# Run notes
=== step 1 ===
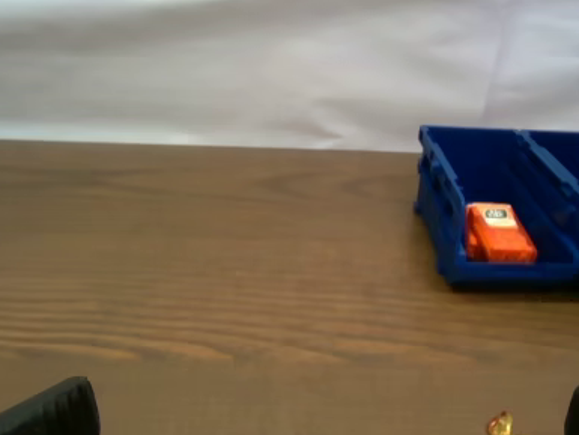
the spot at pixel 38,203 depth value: 49.3 cm
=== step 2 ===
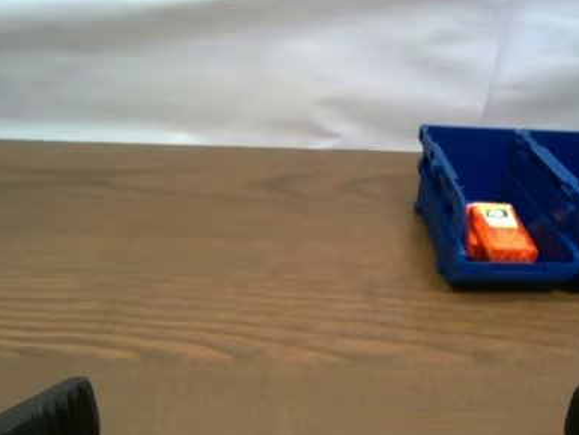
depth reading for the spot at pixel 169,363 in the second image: 31.6 cm
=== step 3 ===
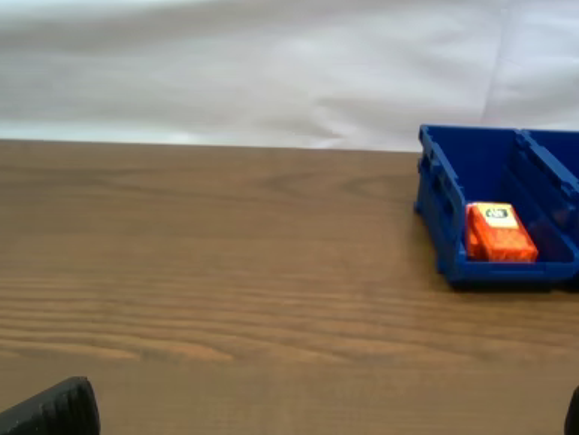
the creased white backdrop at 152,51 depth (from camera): 56.2 cm
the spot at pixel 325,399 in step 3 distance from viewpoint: 29.0 cm
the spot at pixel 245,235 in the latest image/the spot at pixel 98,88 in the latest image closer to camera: The spot at pixel 245,235 in the latest image
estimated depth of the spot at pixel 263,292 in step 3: 37.7 cm
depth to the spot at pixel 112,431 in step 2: 27.4 cm
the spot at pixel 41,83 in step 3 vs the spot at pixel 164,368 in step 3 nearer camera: The spot at pixel 164,368 in step 3
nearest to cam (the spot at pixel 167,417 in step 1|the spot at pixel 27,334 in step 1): The spot at pixel 167,417 in step 1
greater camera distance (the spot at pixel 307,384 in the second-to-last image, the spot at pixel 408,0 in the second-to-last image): The spot at pixel 408,0 in the second-to-last image
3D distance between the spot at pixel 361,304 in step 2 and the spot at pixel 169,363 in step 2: 14.3 cm
